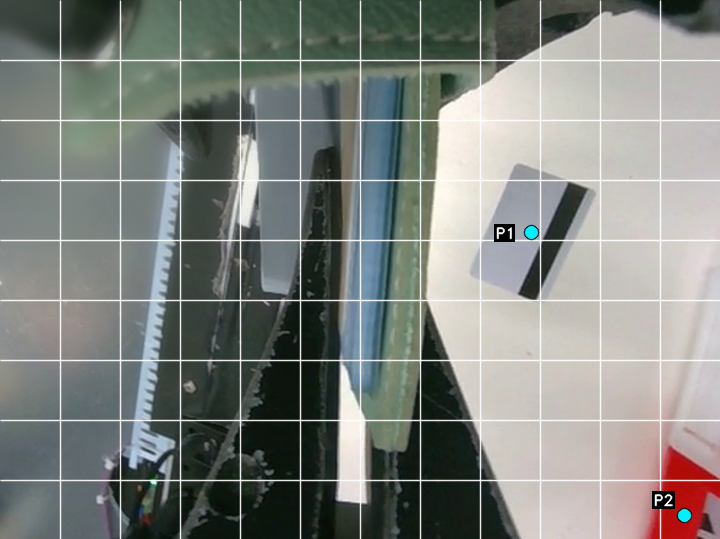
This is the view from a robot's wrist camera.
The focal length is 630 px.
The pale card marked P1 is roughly 5.5 centimetres across.
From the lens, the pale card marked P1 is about 42.4 centimetres away.
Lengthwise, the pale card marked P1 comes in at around 8.5 centimetres.
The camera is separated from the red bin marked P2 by 38.8 centimetres.
